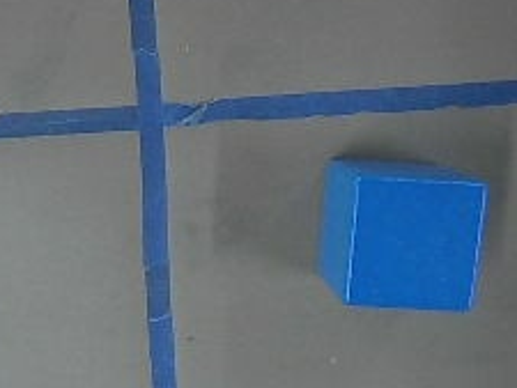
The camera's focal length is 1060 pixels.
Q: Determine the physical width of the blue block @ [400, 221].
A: 6.1 centimetres.
